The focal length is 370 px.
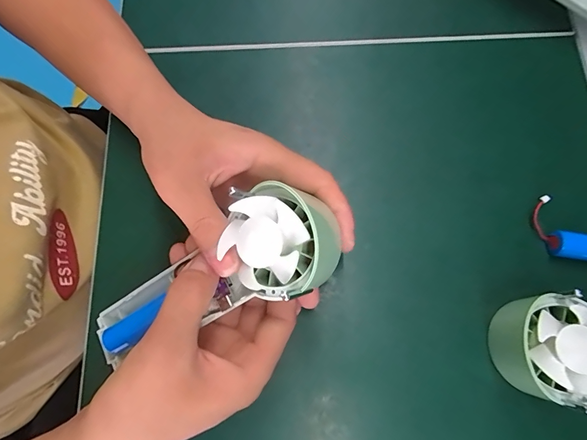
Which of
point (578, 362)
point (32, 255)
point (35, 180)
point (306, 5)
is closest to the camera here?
point (578, 362)

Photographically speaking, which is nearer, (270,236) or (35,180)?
(270,236)

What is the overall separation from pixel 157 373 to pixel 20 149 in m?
0.192

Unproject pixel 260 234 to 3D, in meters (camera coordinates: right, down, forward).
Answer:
(-0.017, 0.007, 0.188)

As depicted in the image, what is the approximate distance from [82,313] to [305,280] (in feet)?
0.652

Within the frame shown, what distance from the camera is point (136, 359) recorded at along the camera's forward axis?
18.0 centimetres

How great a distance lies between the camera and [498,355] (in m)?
0.249

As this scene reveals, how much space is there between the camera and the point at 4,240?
0.228m

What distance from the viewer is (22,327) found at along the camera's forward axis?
21.9 cm

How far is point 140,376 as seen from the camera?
0.178 metres

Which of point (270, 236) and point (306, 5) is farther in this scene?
point (306, 5)

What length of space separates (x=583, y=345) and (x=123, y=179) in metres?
0.330

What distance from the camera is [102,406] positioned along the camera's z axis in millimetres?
183

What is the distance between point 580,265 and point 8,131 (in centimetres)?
41.1

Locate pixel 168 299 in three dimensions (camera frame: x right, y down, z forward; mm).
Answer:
(-63, 40, 188)

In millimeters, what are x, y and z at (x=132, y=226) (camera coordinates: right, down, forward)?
(-127, 5, 294)

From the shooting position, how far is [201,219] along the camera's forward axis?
200 millimetres

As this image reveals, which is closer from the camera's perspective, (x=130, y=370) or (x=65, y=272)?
(x=130, y=370)

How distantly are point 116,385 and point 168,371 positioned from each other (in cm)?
2.9

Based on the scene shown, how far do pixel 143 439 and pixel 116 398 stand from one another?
0.92 inches

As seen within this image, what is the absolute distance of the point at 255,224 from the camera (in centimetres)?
19.0

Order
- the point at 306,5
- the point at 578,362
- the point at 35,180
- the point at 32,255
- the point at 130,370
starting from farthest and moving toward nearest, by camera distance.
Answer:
the point at 306,5
the point at 35,180
the point at 32,255
the point at 578,362
the point at 130,370

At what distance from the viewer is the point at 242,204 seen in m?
0.192
